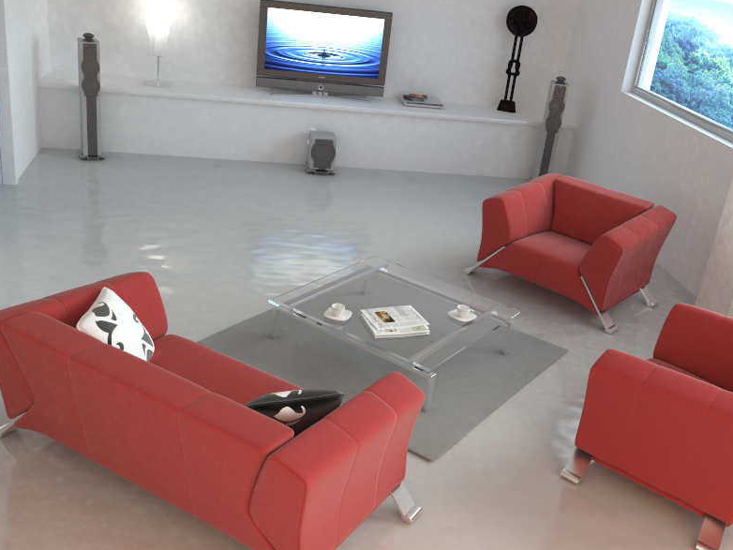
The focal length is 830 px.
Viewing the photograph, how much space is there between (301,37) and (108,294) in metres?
5.31

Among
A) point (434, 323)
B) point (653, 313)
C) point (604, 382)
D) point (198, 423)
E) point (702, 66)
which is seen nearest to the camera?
point (198, 423)

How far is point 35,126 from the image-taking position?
7.98 meters

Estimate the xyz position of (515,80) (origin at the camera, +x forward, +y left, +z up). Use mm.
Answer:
(9088, -1629, 2136)

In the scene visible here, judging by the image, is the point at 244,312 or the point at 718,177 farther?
the point at 718,177

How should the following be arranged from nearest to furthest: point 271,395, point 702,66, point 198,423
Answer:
1. point 198,423
2. point 271,395
3. point 702,66

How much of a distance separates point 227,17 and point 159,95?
115 centimetres

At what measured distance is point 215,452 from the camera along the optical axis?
121 inches

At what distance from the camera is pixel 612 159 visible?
8.10 m

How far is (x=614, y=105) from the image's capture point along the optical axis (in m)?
8.11

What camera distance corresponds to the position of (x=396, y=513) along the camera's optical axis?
12.5 ft

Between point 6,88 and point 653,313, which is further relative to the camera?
point 6,88

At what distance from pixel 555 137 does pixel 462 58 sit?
140cm

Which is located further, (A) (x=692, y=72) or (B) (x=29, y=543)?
(A) (x=692, y=72)

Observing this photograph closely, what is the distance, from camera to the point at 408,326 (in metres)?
4.84

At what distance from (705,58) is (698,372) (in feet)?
11.1

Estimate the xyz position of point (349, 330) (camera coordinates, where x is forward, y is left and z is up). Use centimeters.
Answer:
(479, 10, -32)

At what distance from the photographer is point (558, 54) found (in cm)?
928

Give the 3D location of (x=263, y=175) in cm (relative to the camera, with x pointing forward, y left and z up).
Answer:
(826, 101, 98)

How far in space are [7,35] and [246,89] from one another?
8.44 ft

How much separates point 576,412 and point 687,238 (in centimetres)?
265

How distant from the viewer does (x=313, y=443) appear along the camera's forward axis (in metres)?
3.03

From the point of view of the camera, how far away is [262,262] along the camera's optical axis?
20.6 feet
